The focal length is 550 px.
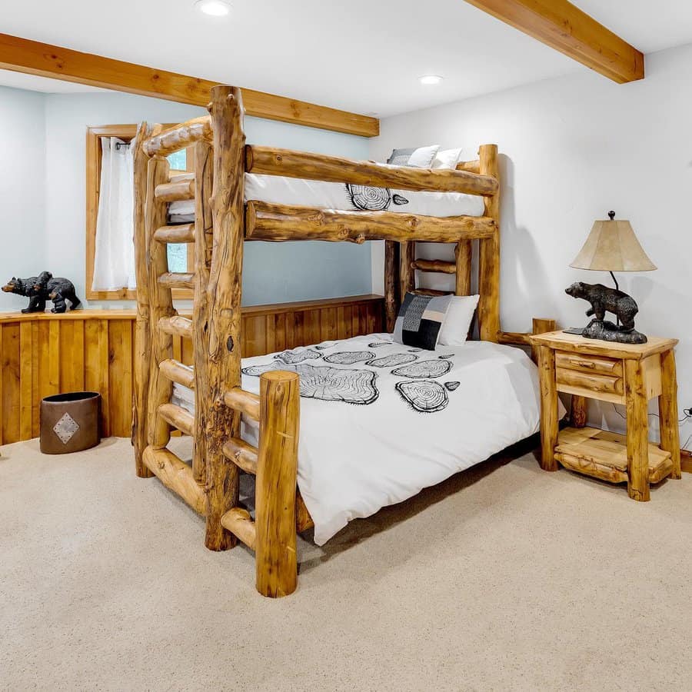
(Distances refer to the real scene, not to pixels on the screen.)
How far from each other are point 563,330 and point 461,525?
4.84 feet

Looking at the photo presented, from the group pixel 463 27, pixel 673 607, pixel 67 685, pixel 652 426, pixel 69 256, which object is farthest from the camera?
pixel 69 256

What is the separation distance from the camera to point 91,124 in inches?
149

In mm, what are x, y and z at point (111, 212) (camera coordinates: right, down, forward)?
(-1655, -943, 3869)

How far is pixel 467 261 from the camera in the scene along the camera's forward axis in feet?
12.9

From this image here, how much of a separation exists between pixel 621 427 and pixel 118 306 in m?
3.47

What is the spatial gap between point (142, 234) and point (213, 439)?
1324mm

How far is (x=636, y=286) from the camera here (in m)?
3.18

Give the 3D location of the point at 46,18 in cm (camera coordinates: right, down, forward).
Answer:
(-139, -152, 253)

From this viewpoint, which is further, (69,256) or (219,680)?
(69,256)

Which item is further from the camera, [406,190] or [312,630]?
[406,190]

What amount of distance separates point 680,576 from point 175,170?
12.3 feet

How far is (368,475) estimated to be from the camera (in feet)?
7.56

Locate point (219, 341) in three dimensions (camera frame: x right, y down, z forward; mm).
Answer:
(-520, -17, 2252)

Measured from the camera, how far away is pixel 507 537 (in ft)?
7.89

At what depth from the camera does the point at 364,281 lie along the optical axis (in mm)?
4887

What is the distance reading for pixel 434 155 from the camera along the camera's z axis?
12.2 feet

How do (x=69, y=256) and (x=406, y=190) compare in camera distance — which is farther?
(x=69, y=256)

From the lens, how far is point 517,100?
3.62 meters

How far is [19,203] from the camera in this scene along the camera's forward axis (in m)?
3.71

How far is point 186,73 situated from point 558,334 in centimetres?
272

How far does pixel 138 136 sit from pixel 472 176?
1.93 metres

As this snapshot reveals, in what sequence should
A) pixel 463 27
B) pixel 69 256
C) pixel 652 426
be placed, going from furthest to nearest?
pixel 69 256
pixel 652 426
pixel 463 27
